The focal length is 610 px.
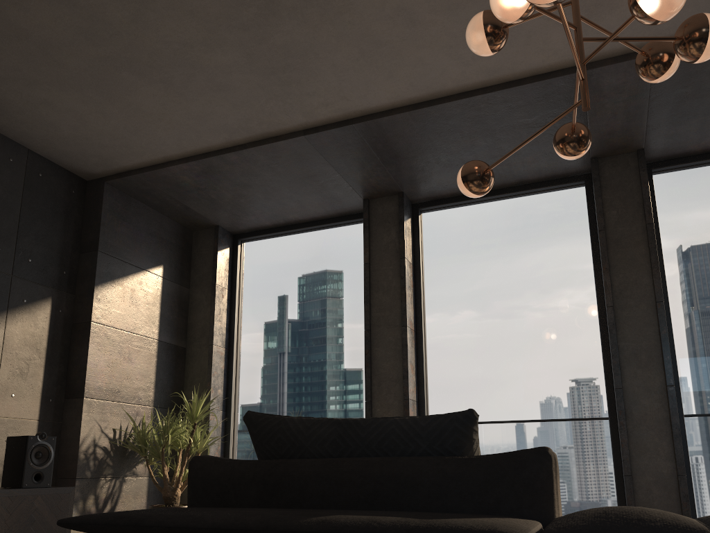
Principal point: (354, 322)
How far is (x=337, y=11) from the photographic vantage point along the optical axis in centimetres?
330

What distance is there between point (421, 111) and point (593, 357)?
228cm

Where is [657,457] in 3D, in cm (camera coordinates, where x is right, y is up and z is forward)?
(207, -92, 419)

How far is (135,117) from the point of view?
4.28 m

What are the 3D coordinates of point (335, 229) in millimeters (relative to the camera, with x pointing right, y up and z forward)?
(-183, 894, 5874)

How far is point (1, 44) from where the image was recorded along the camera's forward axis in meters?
3.54

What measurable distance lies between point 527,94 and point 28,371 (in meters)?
4.00

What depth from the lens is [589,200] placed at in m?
4.97

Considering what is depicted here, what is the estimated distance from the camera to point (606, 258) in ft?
15.0

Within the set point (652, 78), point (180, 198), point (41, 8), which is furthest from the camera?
point (180, 198)

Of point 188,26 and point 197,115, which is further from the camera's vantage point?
point 197,115

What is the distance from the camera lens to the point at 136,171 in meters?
5.01

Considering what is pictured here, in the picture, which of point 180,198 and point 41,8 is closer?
point 41,8

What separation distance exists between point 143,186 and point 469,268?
113 inches

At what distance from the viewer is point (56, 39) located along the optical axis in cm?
351

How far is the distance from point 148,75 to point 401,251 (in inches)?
93.9

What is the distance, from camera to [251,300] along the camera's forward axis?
6.07 metres

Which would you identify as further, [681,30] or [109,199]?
[109,199]

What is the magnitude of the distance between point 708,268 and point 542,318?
1.24 m

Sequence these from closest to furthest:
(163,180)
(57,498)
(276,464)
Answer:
(276,464)
(57,498)
(163,180)

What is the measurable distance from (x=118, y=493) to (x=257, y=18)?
3695 millimetres

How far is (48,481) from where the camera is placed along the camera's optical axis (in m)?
3.99

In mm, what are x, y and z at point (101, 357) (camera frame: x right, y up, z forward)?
(-2032, -281, 4909)
